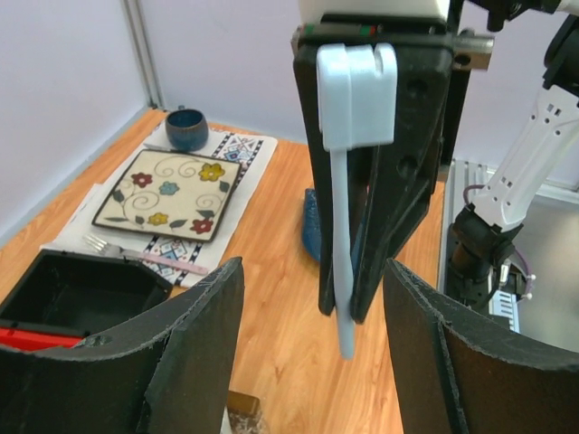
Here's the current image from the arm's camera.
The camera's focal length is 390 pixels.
camera range to the spot at pixel [154, 214]:
28 inches
the spot at pixel [243, 136] camera distance:
35 inches
the spot at pixel [203, 26] or the spot at pixel [26, 42] nearer camera:
The spot at pixel [26, 42]
the spot at pixel [178, 358]/the spot at pixel [432, 174] farther from lens:
The spot at pixel [432, 174]
depth reading for the spot at pixel [496, 19]:
9 inches
